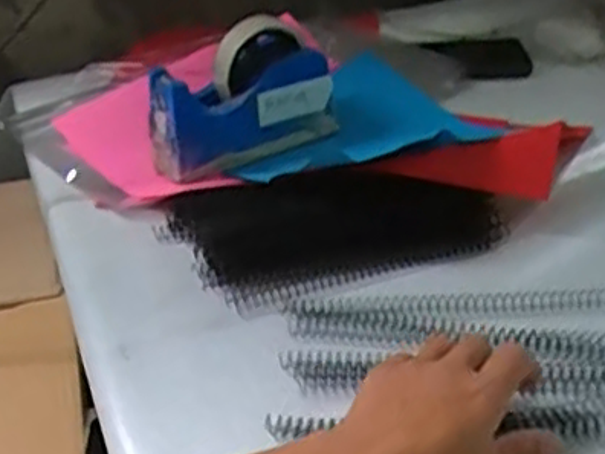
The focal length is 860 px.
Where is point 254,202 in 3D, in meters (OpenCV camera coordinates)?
(-0.035, -0.018, 0.619)

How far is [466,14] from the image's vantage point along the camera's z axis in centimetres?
100.0

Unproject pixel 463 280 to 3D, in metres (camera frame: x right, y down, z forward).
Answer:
(0.112, 0.037, 0.611)

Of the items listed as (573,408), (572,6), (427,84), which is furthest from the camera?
(572,6)

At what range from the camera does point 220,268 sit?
60.6cm

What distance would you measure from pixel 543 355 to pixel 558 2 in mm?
573

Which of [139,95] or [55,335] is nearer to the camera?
[55,335]

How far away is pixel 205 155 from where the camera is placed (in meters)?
0.730

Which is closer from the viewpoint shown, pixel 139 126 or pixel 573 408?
pixel 573 408

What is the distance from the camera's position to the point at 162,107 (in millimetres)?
709

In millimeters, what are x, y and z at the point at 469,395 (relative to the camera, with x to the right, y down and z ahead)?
(85, 85, 444)

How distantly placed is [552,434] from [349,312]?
0.161 metres

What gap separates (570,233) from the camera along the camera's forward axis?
0.634m

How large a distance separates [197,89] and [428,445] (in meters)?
0.409

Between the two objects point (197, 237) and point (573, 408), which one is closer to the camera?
point (573, 408)

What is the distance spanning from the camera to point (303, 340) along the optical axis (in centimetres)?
56.1

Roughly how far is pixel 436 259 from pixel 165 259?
19.7cm

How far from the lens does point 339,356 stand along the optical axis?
0.538 metres

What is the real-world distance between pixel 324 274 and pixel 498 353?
0.166 m

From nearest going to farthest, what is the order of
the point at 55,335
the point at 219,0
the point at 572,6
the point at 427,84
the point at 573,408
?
the point at 573,408 → the point at 55,335 → the point at 427,84 → the point at 572,6 → the point at 219,0

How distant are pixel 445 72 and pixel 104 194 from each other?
0.375 meters

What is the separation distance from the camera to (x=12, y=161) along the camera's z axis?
2.845 ft

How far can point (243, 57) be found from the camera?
2.377 feet
